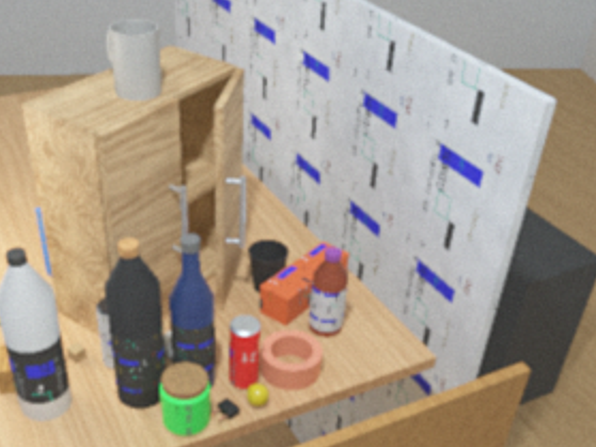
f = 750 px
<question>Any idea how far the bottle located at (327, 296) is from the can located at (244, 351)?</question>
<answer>~0.7 ft</answer>
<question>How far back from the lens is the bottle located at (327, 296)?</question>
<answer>~4.6 ft</answer>
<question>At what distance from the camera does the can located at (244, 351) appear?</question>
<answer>~4.1 ft</answer>
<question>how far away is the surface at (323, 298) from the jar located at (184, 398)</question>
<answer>~1.2 ft</answer>
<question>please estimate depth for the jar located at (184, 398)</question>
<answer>~3.8 ft</answer>
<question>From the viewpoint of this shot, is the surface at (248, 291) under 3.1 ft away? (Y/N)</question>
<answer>N</answer>
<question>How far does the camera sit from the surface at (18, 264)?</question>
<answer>~3.5 ft</answer>
